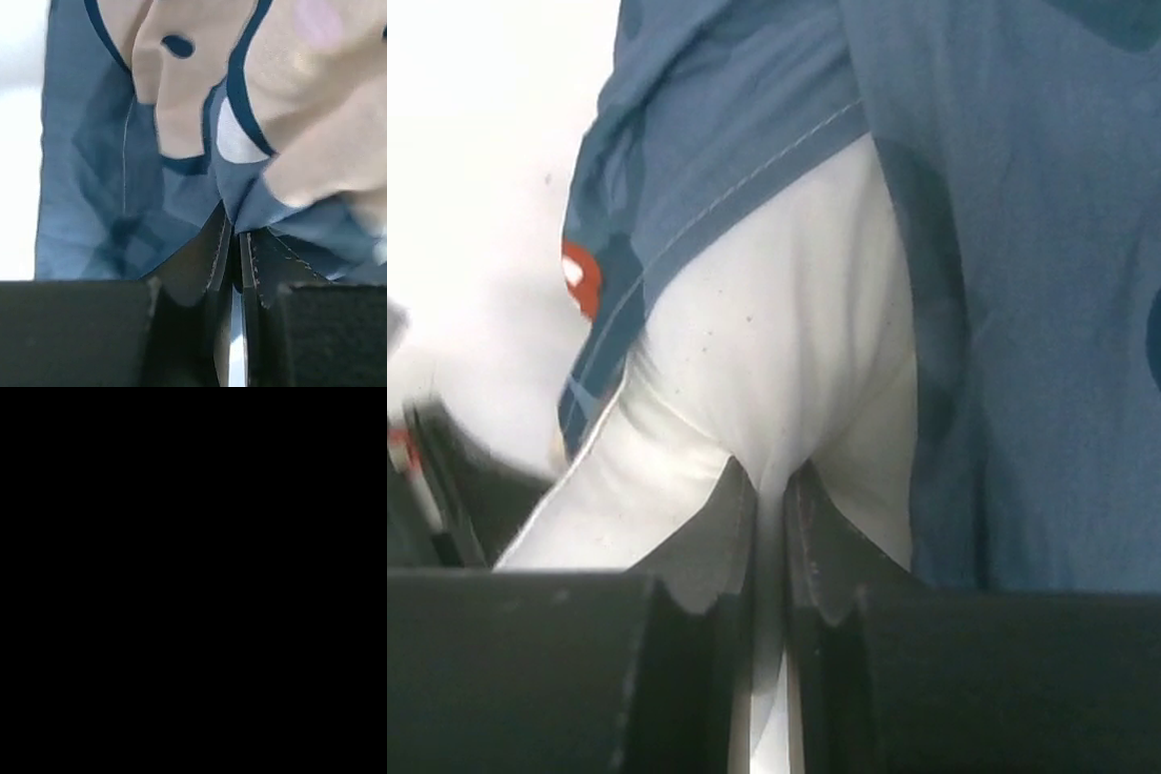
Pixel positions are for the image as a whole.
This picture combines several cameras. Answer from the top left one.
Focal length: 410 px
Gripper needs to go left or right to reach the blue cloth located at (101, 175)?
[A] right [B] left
B
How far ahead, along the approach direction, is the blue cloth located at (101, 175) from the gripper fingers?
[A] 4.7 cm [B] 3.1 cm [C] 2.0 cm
B
